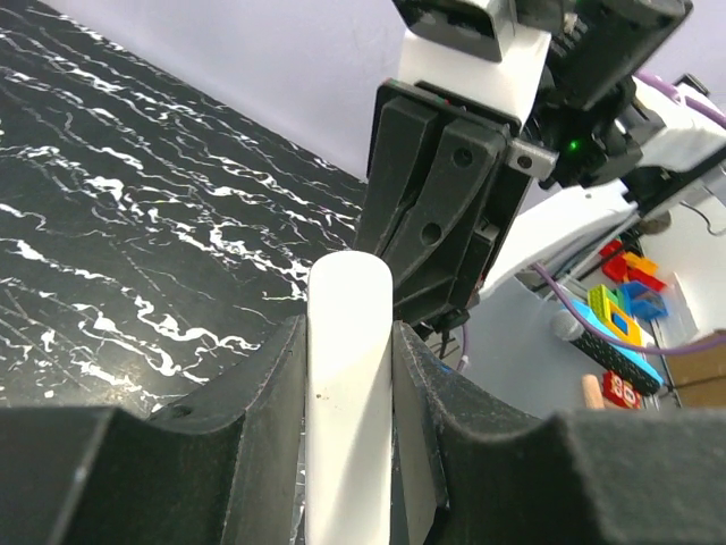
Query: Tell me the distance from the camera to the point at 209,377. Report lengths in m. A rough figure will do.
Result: Depth: 0.46 m.
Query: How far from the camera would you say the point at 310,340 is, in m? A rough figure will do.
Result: About 0.14 m.
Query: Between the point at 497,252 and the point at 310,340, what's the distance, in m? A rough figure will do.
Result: approx 0.12 m
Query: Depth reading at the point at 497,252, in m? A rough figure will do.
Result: It's about 0.22 m away.
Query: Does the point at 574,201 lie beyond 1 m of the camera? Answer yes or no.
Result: No.
